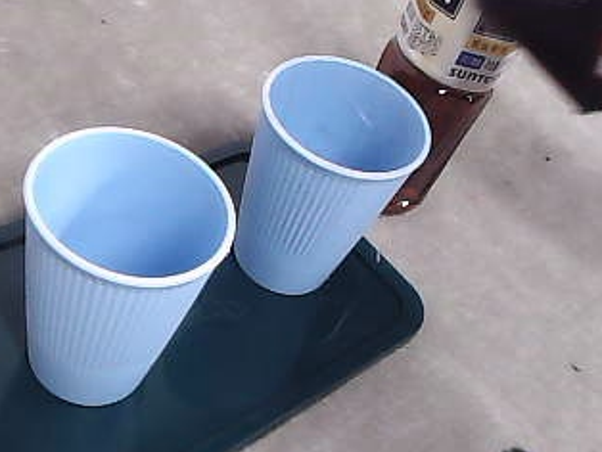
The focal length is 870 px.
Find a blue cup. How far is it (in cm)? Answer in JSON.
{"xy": [344, 135], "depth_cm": 45.4}
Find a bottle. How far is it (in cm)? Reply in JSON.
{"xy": [445, 54], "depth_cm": 45.7}
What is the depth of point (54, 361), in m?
0.374
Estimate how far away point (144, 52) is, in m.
0.584
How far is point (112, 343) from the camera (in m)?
0.350
